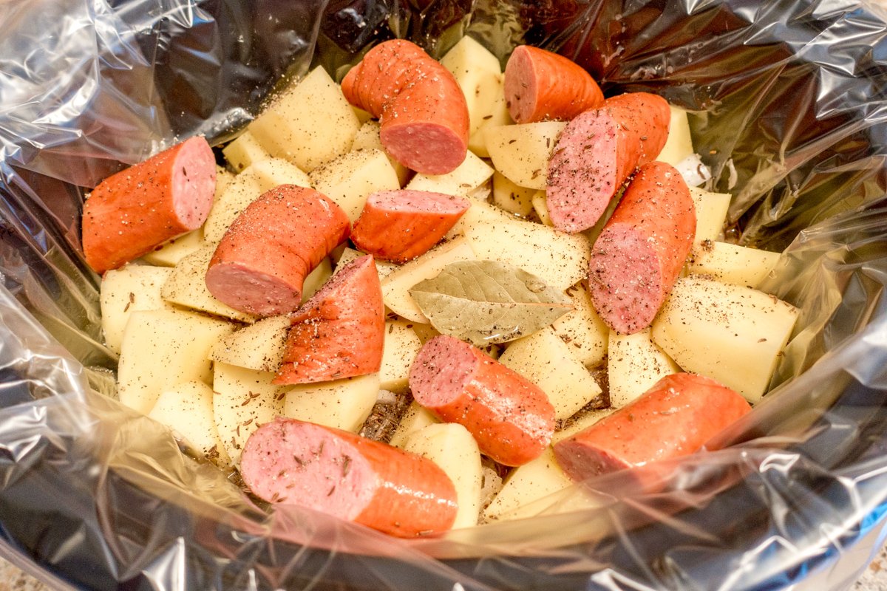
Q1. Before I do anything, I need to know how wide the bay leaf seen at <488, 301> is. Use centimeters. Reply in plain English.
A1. Looks like 3.0 cm.

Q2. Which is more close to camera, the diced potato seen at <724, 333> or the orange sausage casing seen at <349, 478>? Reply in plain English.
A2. That's the orange sausage casing.

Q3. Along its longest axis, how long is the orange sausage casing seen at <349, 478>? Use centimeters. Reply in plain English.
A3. I make the orange sausage casing seen at <349, 478> about 6.7 cm.

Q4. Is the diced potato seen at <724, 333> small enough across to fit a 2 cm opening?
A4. no

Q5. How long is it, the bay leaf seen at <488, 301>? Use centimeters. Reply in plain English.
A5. 5.8 cm.

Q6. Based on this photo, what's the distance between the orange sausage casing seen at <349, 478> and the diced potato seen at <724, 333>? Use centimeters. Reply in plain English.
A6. Approximately 14.1 cm.

